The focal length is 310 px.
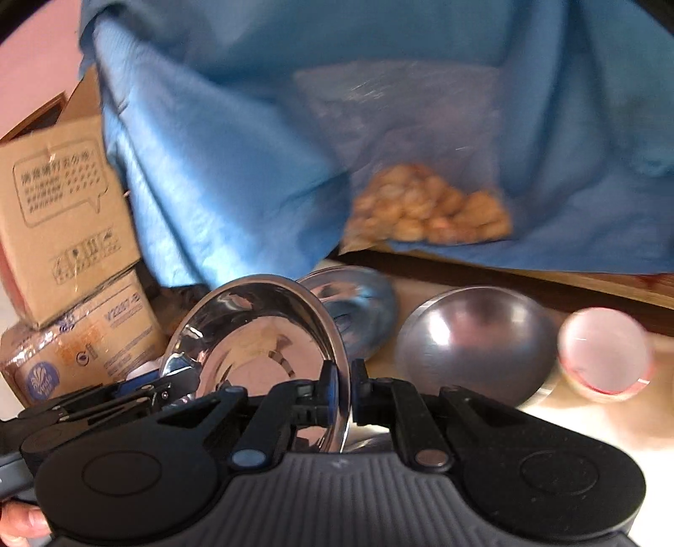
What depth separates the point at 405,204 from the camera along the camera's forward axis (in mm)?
288

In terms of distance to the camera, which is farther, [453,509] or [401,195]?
[401,195]

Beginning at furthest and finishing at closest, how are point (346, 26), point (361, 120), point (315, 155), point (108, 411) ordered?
point (315, 155)
point (361, 120)
point (346, 26)
point (108, 411)

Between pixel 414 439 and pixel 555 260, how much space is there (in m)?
0.23

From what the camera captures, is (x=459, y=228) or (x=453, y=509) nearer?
(x=453, y=509)

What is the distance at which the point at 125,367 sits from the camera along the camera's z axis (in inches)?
11.44

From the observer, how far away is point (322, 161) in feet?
1.12

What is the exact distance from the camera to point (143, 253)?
304mm

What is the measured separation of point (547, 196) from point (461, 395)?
26.1 cm

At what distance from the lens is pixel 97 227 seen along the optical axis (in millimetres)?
263

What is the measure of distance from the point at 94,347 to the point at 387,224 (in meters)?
0.34

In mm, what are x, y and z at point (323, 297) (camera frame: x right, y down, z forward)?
(-21, 7, 373)

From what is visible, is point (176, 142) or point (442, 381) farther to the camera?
point (176, 142)

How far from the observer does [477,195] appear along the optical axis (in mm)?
245

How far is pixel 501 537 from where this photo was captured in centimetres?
3.2

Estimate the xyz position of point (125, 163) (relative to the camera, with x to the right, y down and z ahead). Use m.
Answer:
(-0.231, -0.138, 0.255)

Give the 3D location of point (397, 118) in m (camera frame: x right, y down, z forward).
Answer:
(0.060, -0.182, 0.287)

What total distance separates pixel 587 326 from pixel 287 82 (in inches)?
15.20

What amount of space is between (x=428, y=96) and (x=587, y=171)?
0.17m

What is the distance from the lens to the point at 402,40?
223mm

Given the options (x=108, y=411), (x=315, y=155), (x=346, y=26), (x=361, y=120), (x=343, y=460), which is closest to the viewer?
(x=343, y=460)

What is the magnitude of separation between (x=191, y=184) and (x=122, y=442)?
301 mm

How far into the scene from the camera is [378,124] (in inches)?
11.78
